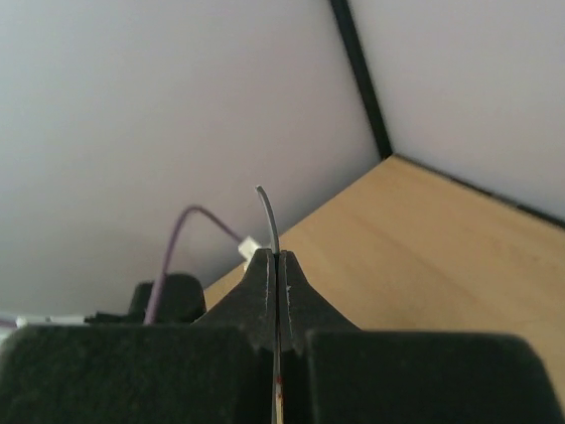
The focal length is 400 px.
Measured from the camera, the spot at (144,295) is 0.374 m away.
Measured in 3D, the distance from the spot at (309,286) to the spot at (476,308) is 0.553 m.
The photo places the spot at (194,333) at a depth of 0.034 m.
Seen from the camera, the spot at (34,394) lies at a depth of 0.030 m.
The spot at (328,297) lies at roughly 0.697 m from the camera.
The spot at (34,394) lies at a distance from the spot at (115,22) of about 0.720 m.
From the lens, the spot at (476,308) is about 0.568 m away.
